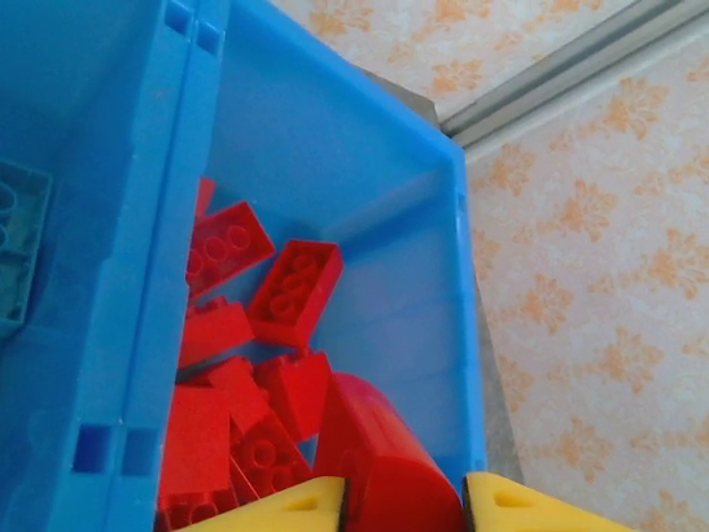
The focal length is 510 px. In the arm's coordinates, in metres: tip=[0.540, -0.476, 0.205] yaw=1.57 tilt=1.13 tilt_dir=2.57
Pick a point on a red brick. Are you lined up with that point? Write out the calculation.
Red brick: at (384, 474)
Going straight down, the gripper lands at: (223, 512)
Error right in the picture ~ -0.016 m (measured in the arm's xy plane; from this camera angle, the point appears right of the landing spot)
Error up in the picture ~ 0.002 m
Picture right, in the arm's axes = (cos(yaw), sin(yaw)) = (cos(1.57), sin(1.57)) = (0.001, 1.000)
Picture up, in the arm's axes = (-sin(yaw), cos(yaw)) = (-1.000, 0.001)
Move = error right * picture right + error up * picture up = -0.016 * (0.001, 1.000) + 0.002 * (-1.000, 0.001) = (-0.002, -0.016) m
New position = tip + move = (0.540, -0.476) + (-0.002, -0.016) = (0.538, -0.492) m
Length of the move = sqrt((-0.002)**2 + (-0.016)**2) = 0.016 m
Lined up (within 0.02 m)? 0.016 < 0.02, so yes
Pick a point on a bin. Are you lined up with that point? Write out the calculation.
Bin: at (351, 78)
Going straight down, the gripper lands at: (223, 512)
Error right in the picture ~ 0.036 m
Error up in the picture ~ 0.181 m
Picture right, in the arm's axes = (cos(yaw), sin(yaw)) = (cos(1.57), sin(1.57)) = (0.001, 1.000)
Picture up, in the arm's axes = (-sin(yaw), cos(yaw)) = (-1.000, 0.001)
Move = error right * picture right + error up * picture up = 0.036 * (0.001, 1.000) + 0.181 * (-1.000, 0.001) = (-0.181, 0.036) m
New position = tip + move = (0.540, -0.476) + (-0.181, 0.036) = (0.359, -0.440) m
Length of the move = sqrt((-0.181)**2 + 0.036**2) = 0.185 m
Lined up (within 0.02 m)? 0.185 >= 0.02, so no
